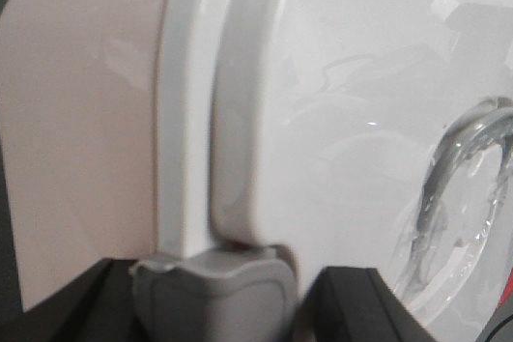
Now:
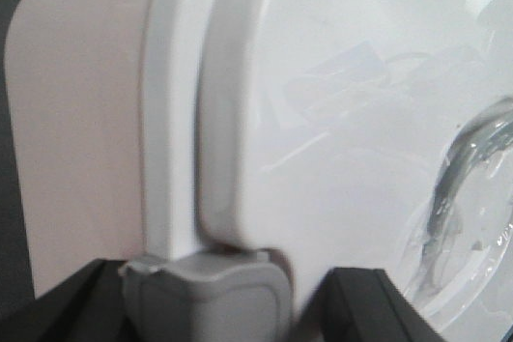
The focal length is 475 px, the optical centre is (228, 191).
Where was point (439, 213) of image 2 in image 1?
[426, 210]
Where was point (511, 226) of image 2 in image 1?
[489, 223]
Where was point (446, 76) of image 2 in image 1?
[435, 78]
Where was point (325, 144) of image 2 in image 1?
[326, 143]
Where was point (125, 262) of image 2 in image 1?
[136, 261]
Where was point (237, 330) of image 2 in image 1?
[247, 326]
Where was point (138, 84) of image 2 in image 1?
[150, 84]
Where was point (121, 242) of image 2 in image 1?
[128, 241]
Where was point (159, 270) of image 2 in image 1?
[175, 268]
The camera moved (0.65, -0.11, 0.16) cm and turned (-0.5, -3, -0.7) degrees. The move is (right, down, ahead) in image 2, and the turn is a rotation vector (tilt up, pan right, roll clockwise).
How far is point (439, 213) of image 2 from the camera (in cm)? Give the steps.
In image 1: (426, 210)
Lens distortion: small
Corrected for the turn = (426, 210) rotated by (0.5, 3, 0.7) degrees = (456, 209)
Parallax in x = 456 - 439 = 17 px
Pixels from centre = 456 - 228 = 228 px
Depth = (focal length × move right - pixels from centre × move ahead) / parallax = (475 × 0.65 - 228 × 0.16) / 17 = (308.75 - 36.48) / 17 = 272.27 / 17 = 16.0 cm
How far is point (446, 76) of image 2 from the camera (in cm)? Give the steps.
In image 1: (435, 78)
Lens distortion: small
Corrected for the turn = (435, 78) rotated by (0.5, 3, 0.7) degrees = (467, 74)
Parallax in x = 467 - 446 = 21 px
Pixels from centre = 467 - 228 = 239 px
Depth = (focal length × move right - pixels from centre × move ahead) / parallax = (475 × 0.65 - 239 × 0.16) / 21 = (308.75 - 38.24) / 21 = 270.51 / 21 = 12.9 cm
